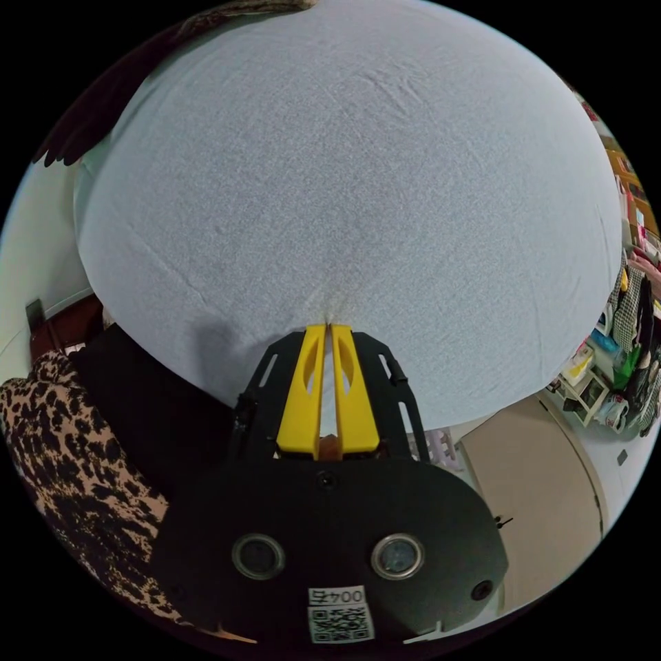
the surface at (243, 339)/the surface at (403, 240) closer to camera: surface at (403, 240)
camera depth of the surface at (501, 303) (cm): 18.1
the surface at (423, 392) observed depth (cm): 24.5
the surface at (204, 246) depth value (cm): 15.6
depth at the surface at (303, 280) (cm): 17.3
